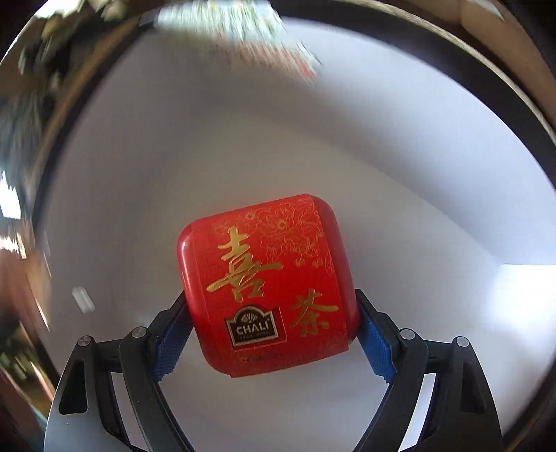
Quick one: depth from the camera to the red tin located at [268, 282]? about 8.6 centimetres
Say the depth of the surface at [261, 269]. about 8.7 centimetres
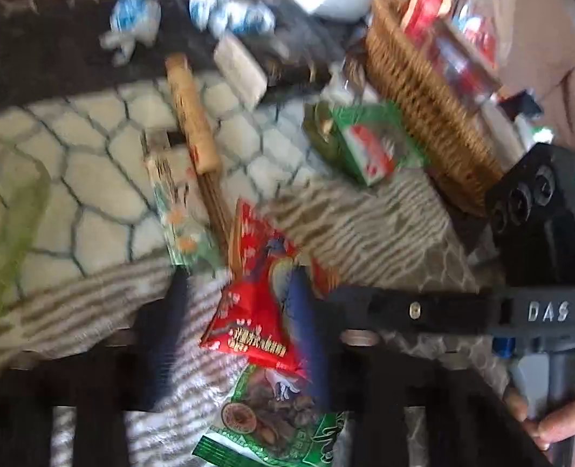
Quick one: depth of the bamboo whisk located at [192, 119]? about 16.7 centimetres
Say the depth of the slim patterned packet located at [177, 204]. about 15.1 centimetres
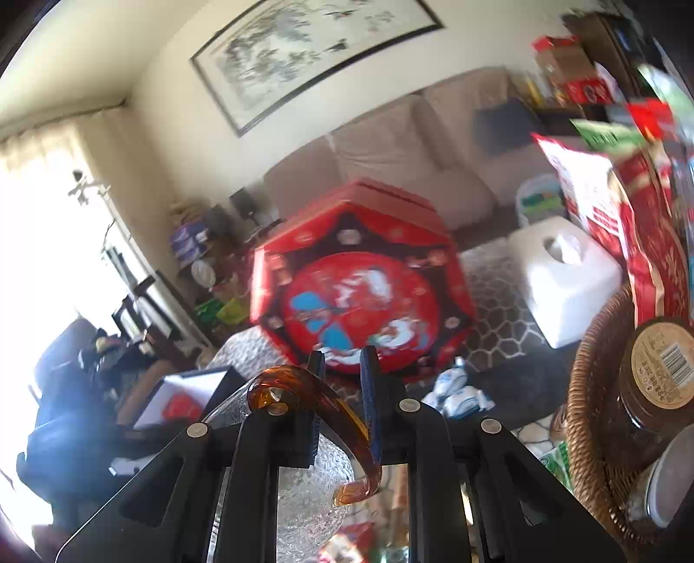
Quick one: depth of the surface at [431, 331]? about 31.6 centimetres
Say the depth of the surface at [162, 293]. about 153.1 centimetres
